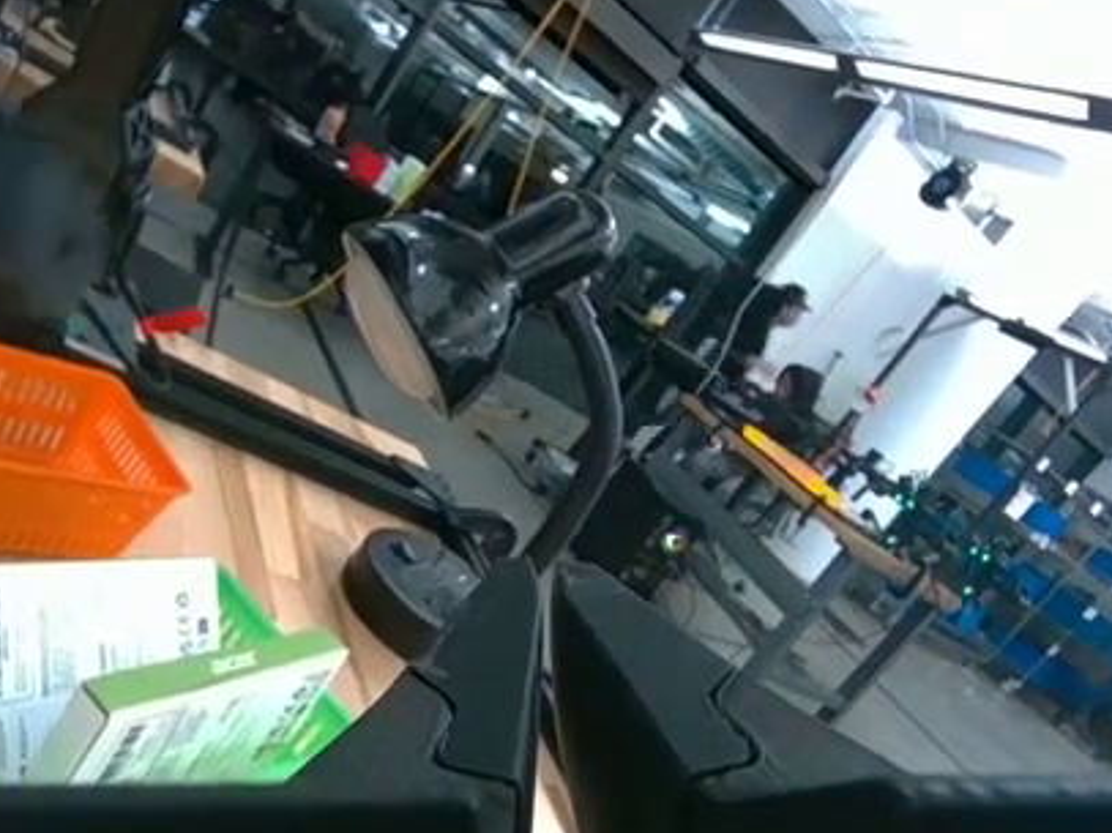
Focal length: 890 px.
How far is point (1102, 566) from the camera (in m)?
4.051
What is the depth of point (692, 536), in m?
3.581
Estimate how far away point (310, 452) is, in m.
0.704
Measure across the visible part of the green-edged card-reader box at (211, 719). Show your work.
Real span ~ 10.7 cm
Endpoints: (33, 757), (321, 696)
Apparent span = sqrt((321 - 33)**2 + (757 - 696)**2) = 294 px
